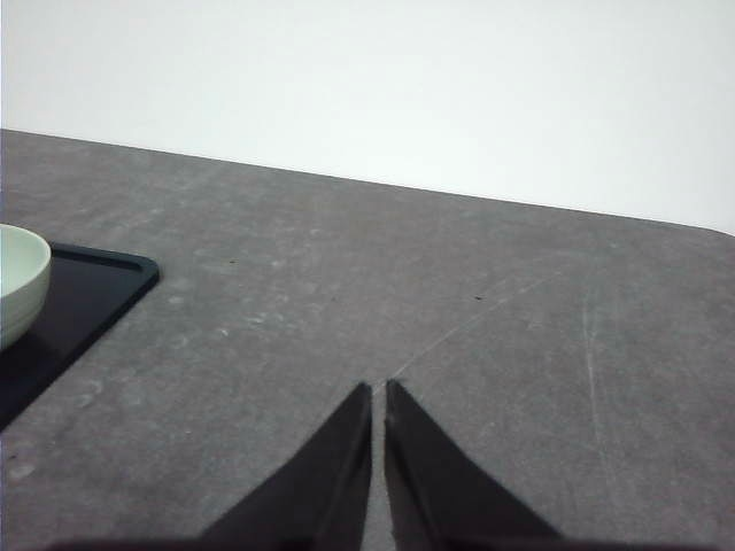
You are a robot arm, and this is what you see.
Q: Could you estimate how far the tray at (80, 301) is from the camera?
[1] 68.1 centimeters
[2] 38.6 centimeters
A: [2] 38.6 centimeters
Q: What is the range offset of the point at (267, 253) behind the point at (603, 412)?
[1] 41.3 centimeters
[2] 24.8 centimeters
[3] 68.7 centimeters
[4] 14.9 centimeters
A: [4] 14.9 centimeters
Q: Please give distance of the tray at (80, 301) from the point at (216, 393).
[1] 14.6 centimeters
[2] 23.4 centimeters
[3] 37.7 centimeters
A: [1] 14.6 centimeters
Q: Depth estimate for the point at (208, 506), please.
[1] 25.3 centimeters
[2] 53.1 centimeters
[3] 12.0 centimeters
A: [1] 25.3 centimeters
Q: I'm trying to tell which is farther from the camera, the point at (216, 393) or the point at (49, 172).
[1] the point at (216, 393)
[2] the point at (49, 172)
A: [2] the point at (49, 172)
Q: How much distance separates the camera from the point at (93, 304)?
[1] 38.4 centimeters
[2] 69.4 centimeters
A: [1] 38.4 centimeters
